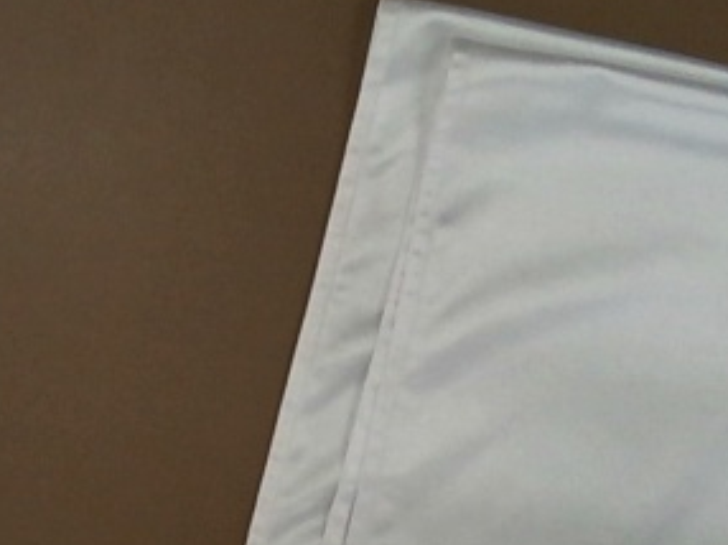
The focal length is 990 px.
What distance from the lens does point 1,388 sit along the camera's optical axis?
0.542 m

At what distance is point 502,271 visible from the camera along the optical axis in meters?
0.559

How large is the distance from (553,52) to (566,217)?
90mm

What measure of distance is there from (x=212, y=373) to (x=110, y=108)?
15.8 centimetres

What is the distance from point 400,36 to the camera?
1.803ft

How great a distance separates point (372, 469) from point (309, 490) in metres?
0.038

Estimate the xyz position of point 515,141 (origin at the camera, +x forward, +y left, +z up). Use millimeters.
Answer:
(557, -81, 71)

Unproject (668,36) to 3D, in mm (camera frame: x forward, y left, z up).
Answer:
(565, -164, 127)

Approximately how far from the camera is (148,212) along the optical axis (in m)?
0.546

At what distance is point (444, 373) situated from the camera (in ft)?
1.829

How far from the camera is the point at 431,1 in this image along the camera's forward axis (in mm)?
554

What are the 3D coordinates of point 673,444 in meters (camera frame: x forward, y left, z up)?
(0.568, -0.173, -0.098)

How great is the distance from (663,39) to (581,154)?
0.076 metres

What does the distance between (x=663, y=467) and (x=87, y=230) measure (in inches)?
13.79

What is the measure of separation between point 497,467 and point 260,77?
0.835 ft

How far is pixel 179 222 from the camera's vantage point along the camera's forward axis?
0.548 m

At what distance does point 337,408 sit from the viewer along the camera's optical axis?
55.4 centimetres

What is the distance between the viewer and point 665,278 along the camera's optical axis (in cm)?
56.6
